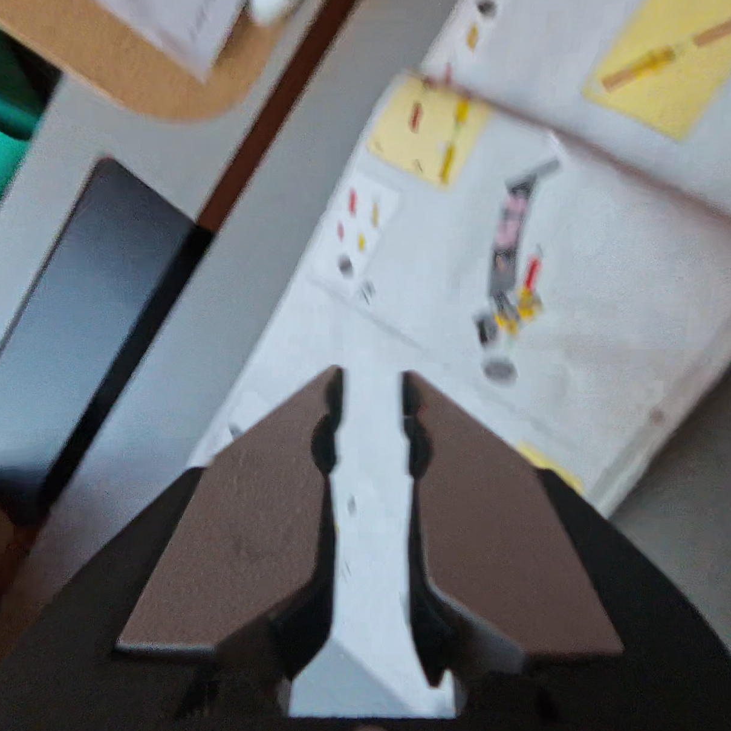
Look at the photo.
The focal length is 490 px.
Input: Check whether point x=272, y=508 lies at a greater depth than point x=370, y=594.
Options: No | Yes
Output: No
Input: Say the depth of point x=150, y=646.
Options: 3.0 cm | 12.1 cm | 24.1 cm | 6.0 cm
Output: 6.0 cm
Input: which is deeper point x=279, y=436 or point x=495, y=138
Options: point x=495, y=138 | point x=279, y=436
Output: point x=495, y=138
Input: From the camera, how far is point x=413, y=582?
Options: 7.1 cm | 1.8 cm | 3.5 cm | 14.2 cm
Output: 7.1 cm
